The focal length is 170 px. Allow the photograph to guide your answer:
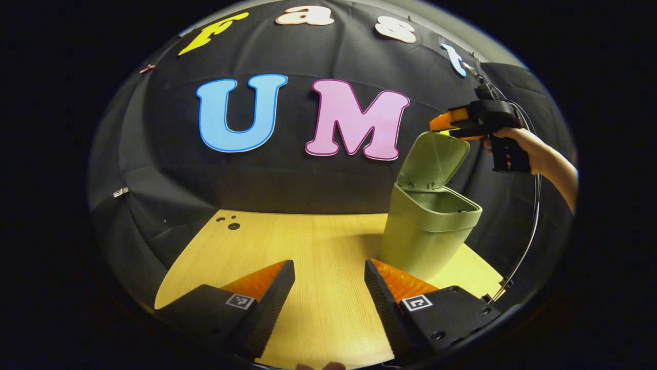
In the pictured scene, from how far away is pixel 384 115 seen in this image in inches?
19.80

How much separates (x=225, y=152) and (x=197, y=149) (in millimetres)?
130

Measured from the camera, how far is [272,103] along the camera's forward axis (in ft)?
1.40

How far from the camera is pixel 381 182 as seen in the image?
0.63m

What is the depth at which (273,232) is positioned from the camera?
55.5 centimetres

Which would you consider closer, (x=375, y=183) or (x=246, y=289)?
(x=246, y=289)

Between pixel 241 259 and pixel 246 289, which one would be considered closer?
pixel 246 289

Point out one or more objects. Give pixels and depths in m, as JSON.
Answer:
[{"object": "tabletop", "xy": [308, 246], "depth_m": 0.506}, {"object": "lid", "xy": [432, 160], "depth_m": 0.344}]

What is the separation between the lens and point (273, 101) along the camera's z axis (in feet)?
1.39

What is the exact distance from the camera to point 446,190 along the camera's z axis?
0.42m

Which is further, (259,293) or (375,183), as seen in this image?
(375,183)

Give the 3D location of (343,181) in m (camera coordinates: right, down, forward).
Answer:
(0.052, -0.042, 0.614)

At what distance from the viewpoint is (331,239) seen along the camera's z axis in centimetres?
55.6

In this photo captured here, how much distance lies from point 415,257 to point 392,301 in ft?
0.94

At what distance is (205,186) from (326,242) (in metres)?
0.54

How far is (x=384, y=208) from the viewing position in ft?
2.29

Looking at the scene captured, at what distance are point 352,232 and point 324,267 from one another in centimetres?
21.8

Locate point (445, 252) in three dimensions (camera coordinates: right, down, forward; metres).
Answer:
(0.276, 0.167, 0.294)
